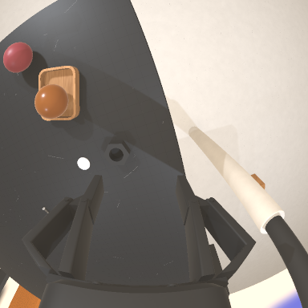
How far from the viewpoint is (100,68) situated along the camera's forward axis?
23.7 cm

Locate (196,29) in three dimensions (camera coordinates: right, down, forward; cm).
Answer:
(32.8, -89.5, 95.9)

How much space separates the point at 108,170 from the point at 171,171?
11.9 centimetres

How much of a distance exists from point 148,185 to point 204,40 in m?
1.174

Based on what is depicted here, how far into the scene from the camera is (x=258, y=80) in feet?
3.628

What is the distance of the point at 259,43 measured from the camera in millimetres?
985

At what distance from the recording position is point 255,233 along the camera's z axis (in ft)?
5.885

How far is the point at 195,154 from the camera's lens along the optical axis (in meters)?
1.324

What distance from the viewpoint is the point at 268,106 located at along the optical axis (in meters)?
1.187

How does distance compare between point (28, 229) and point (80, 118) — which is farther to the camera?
point (28, 229)

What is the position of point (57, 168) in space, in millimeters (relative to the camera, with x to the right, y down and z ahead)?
(-195, 29, 300)

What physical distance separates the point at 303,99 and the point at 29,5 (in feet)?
8.846

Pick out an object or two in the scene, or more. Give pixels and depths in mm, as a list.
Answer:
- coin (83, 163): 296 mm
- tray (66, 83): 238 mm
- ball (51, 101): 200 mm

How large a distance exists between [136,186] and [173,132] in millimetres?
126

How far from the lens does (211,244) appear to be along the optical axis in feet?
5.815

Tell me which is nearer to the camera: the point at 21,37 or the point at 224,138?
the point at 21,37

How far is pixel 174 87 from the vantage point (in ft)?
3.684

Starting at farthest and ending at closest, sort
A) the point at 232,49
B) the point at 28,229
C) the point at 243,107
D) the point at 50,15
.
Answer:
the point at 243,107
the point at 232,49
the point at 28,229
the point at 50,15
